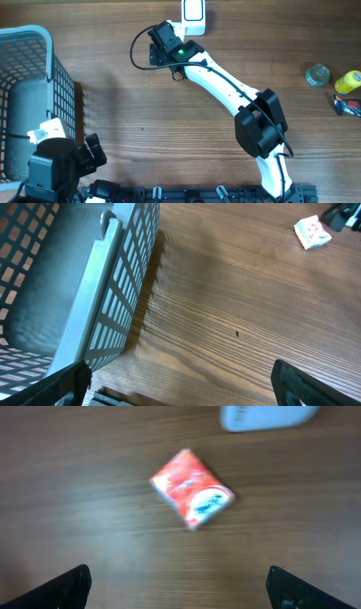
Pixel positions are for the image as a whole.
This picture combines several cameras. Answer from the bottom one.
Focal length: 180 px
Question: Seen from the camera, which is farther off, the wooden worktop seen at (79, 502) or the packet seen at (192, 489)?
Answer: The wooden worktop, I'd say.

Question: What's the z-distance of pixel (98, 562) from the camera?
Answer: I'd estimate 22.6 cm.

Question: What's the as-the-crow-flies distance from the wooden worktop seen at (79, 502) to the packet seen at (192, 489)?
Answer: 15.7 cm or so.

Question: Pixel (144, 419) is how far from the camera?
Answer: 24.8 cm or so.

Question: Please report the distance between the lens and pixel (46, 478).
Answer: Roughly 25.9 cm.

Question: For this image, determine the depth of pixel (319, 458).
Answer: Estimated at 20.3 cm.

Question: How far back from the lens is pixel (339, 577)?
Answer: It's about 18.2 cm away.

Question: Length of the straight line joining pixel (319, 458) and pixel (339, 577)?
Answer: Approximately 12.7 cm.

